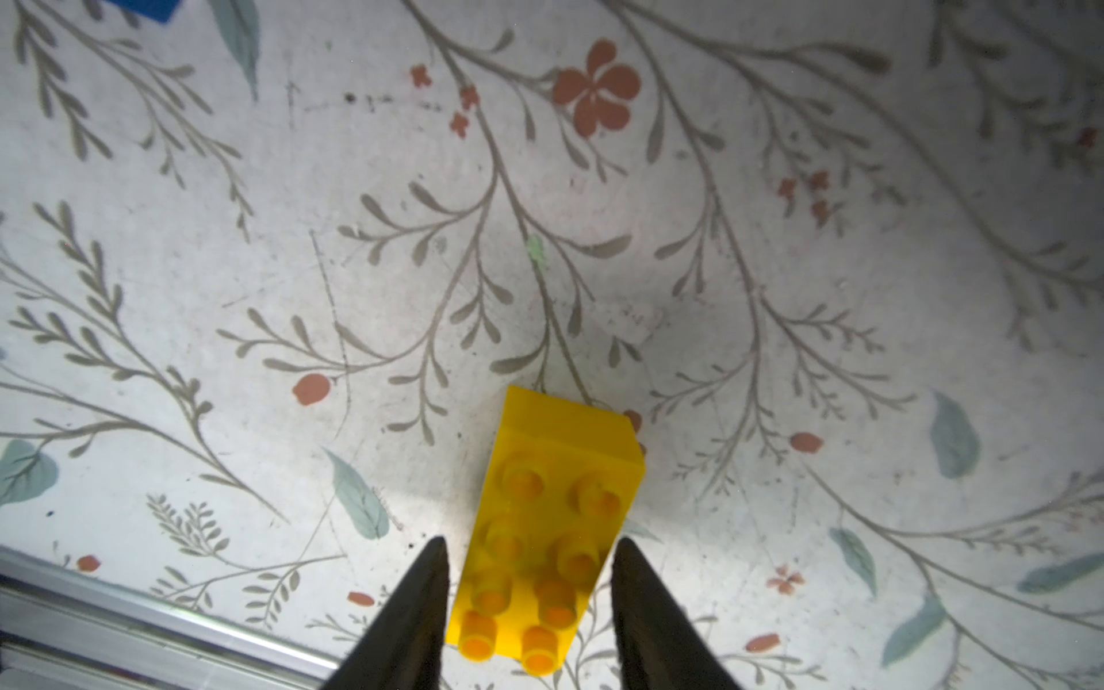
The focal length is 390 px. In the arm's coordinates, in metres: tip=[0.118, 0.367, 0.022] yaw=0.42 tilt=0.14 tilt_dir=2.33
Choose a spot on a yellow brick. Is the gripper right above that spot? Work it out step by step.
Yellow brick: pixel (565, 472)
Spot straight below the gripper: (537, 558)
Offset right in the image: about 0.006 m
Offset up in the image: about 0.028 m
Image right, in the arm's axes = (cos(yaw), sin(yaw)) = (cos(0.42), sin(0.42)) = (0.913, 0.408)
Image up, in the arm's axes = (-sin(yaw), cos(yaw)) = (-0.408, 0.913)
Move = offset right * image right + offset up * image up = 0.006 * (0.913, 0.408) + 0.028 * (-0.408, 0.913) = (-0.006, 0.028) m
Goal = tip + move = (0.118, 0.367) + (-0.006, 0.028) = (0.112, 0.395) m
Length of the move = sqrt((-0.006)^2 + 0.028^2) = 0.029 m
Lined up (within 0.02 m)? 0.029 >= 0.02, so no
